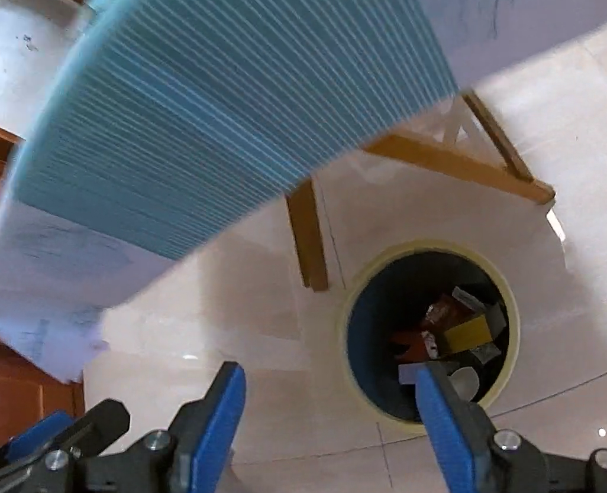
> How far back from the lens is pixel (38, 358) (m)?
About 0.330 m
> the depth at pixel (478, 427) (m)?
About 0.074 m
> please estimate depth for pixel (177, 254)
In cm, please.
About 26.0 cm
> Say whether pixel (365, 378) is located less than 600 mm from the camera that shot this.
Yes
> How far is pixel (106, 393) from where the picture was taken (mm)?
About 1358 mm
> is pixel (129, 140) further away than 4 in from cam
Yes
